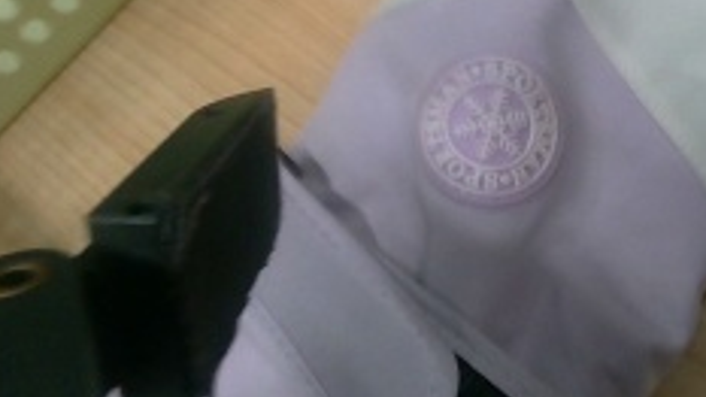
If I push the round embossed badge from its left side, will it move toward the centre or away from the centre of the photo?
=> away from the centre
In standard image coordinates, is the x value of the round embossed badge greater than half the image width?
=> yes
